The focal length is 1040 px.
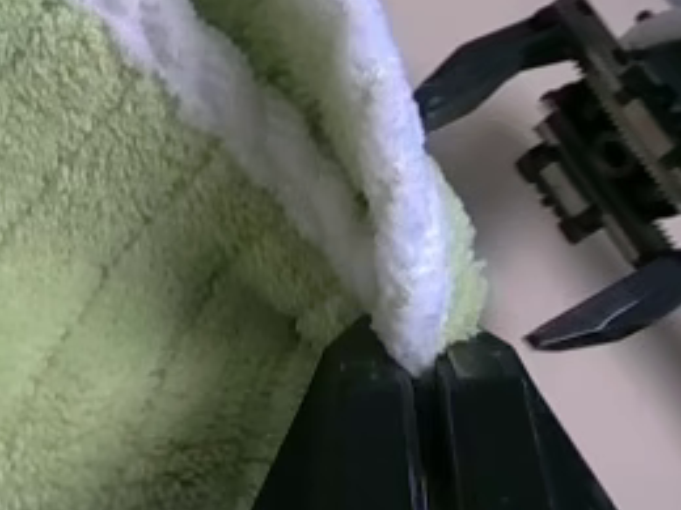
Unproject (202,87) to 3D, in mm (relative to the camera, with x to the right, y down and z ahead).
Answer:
(-23, -28, 171)

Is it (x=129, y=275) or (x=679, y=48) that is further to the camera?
(x=679, y=48)

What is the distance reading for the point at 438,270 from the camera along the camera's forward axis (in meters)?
0.14

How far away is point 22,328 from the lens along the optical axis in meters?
0.17

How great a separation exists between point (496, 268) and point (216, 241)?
24.9 cm

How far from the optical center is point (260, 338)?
17.4 cm

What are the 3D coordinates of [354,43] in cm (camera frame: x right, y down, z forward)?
(0.2, -3.2, 15.3)

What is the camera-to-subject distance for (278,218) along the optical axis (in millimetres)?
173

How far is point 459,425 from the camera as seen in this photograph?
0.407 ft

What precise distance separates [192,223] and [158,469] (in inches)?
1.61

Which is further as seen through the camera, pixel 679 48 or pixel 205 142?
pixel 679 48

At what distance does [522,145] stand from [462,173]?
0.06 metres

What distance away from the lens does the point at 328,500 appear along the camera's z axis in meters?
0.11

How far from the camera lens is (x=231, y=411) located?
0.17 metres

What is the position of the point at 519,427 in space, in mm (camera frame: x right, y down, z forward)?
(21, 21, 124)

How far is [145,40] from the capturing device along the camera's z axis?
17.1 cm

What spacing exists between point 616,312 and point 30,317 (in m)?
0.19

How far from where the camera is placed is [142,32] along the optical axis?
17.0 cm

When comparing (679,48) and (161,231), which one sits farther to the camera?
(679,48)

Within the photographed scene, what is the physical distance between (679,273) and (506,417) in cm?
20.6

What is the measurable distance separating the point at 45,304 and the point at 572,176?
21.8 cm
